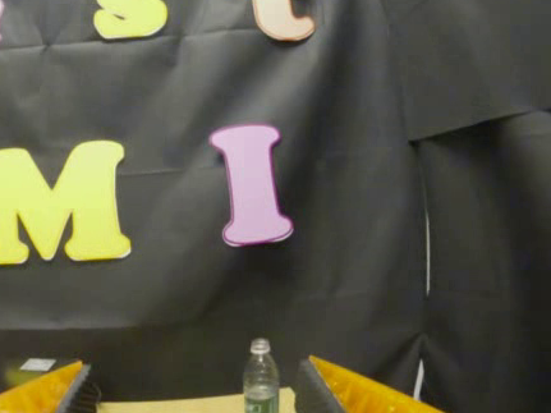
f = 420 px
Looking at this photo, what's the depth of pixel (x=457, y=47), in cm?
81.8
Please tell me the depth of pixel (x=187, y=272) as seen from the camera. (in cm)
87.6
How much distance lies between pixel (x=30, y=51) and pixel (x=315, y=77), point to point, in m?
0.758
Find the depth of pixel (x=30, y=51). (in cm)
87.0
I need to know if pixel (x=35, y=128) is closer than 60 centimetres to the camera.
No.
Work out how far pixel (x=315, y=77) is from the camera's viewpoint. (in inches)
39.7
